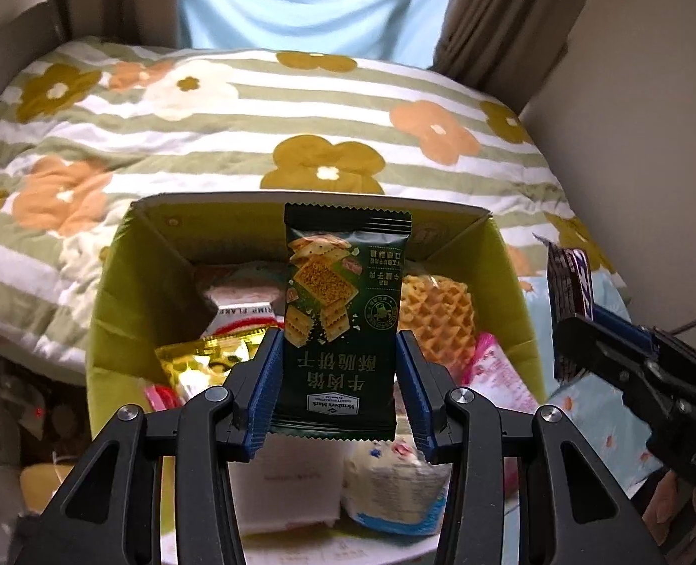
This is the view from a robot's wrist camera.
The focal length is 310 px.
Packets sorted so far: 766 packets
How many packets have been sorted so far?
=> So far, 766 packets have been sorted.
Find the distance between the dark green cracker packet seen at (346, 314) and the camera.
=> Its depth is about 11.1 centimeters.
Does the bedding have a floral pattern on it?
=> Yes, it does.
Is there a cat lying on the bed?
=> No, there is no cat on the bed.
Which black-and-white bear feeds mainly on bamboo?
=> The giant panda feeds mainly on bamboo.
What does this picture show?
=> A gripper holds a dark green snack packet above an open box of packaged snacks, with a bed behind it.
